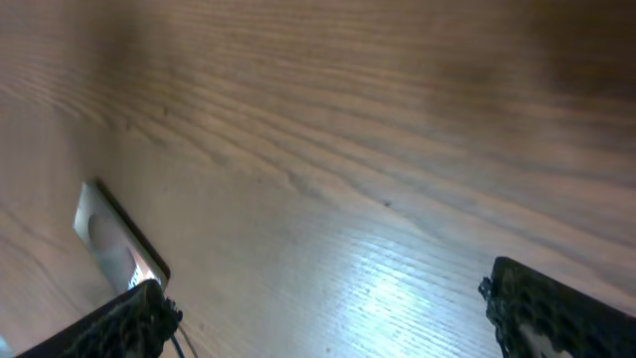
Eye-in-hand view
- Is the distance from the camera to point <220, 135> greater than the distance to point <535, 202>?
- yes
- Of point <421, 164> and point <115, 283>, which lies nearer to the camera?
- point <421, 164>
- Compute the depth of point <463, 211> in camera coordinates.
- roughly 7.0 inches
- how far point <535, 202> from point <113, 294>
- roughly 16.7 inches
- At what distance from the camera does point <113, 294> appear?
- roughly 14.7 inches
